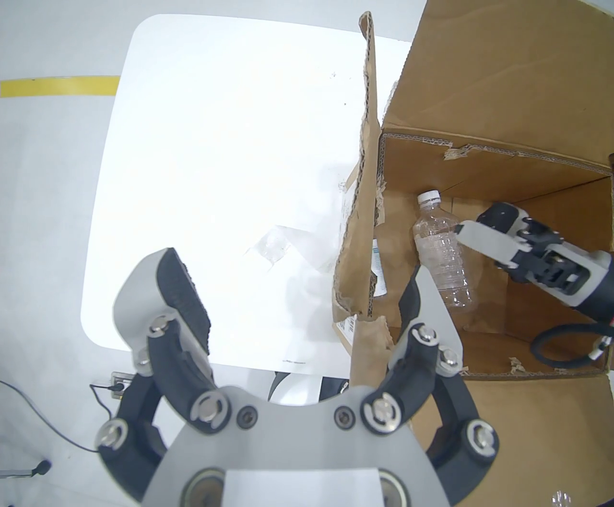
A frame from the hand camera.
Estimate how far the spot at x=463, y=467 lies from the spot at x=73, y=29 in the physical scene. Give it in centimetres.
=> 185.6 cm
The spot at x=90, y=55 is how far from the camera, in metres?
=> 0.941 m
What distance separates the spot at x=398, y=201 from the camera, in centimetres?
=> 37.4 cm
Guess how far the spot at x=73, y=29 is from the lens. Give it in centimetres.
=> 93.8 cm
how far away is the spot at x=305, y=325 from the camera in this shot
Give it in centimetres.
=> 37.1 cm
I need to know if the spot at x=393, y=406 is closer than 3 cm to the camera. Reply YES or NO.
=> NO
